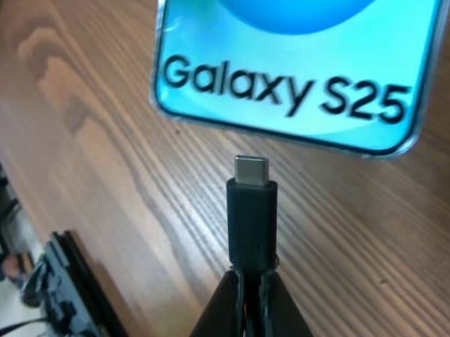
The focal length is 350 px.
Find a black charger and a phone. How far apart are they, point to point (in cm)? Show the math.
Black charger: pixel (252, 219), depth: about 9.1 cm
Phone: pixel (302, 28), depth: about 8.3 cm
Difference in the image plane: about 4.8 cm
Depth difference = 9.1 - 8.3 = 0.8 cm
Total distance = sqrt(difference in the image plane^2 + depth difference^2) = sqrt(4.8^2 + 0.8^2) = 4.9 cm
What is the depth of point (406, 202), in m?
0.201
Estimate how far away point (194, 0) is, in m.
0.090
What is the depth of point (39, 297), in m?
0.364
